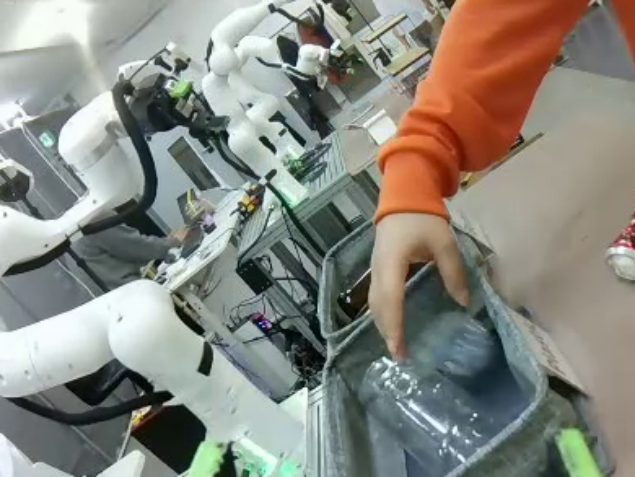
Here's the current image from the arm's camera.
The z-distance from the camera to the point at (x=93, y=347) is 0.85 metres.
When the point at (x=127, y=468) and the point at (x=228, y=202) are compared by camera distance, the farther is the point at (x=228, y=202).
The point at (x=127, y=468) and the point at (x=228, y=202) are 1.91 metres apart.
